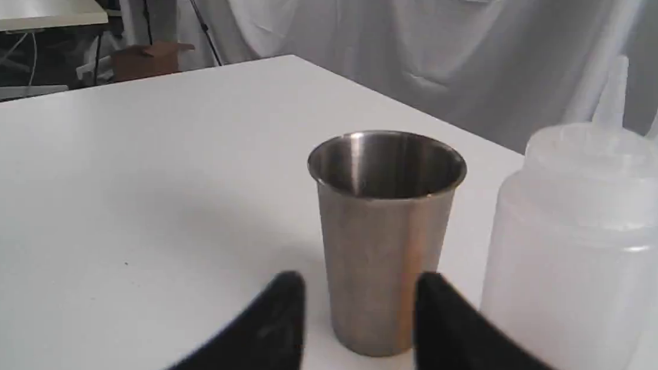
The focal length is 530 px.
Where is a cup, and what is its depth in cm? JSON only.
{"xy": [384, 235], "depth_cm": 27.2}
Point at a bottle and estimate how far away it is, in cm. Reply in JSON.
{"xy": [578, 247], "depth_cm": 19.9}
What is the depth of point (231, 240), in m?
0.428
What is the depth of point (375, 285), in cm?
29.4
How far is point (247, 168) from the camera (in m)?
0.541
